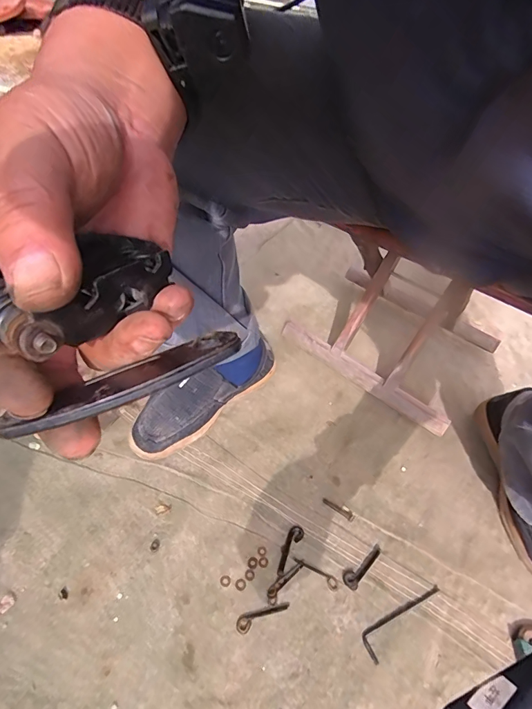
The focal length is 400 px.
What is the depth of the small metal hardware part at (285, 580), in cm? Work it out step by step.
Edge pixels: (299, 563), (268, 604)
True span ~ 6.1 cm
Span in pixels = sqrt((299 - 268)**2 + (604 - 563)**2) = 51 px
Depth = focal length * true span / span in pixels = 400 * 6.1 / 51 = 47.8 cm
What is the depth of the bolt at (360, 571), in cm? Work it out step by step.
Edge pixels: (377, 544), (348, 588)
True span ~ 6.4 cm
Span in pixels = sqrt((377 - 348)**2 + (588 - 544)**2) = 53 px
Depth = focal length * true span / span in pixels = 400 * 6.4 / 53 = 48.3 cm
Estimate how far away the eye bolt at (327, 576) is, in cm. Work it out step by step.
Edge pixels: (294, 557), (337, 590)
True span ~ 6.5 cm
Span in pixels = sqrt((337 - 294)**2 + (590 - 557)**2) = 54 px
Depth = focal length * true span / span in pixels = 400 * 6.5 / 54 = 48.1 cm
